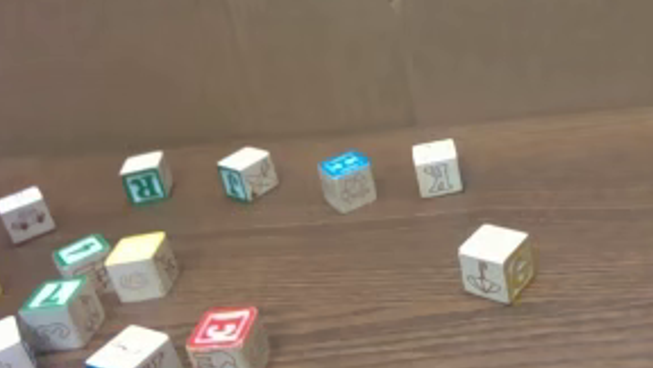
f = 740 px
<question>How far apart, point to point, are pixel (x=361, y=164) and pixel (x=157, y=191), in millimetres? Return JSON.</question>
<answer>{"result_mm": 186}</answer>
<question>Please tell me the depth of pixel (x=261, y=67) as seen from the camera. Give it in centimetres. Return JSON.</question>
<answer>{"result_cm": 67}</answer>
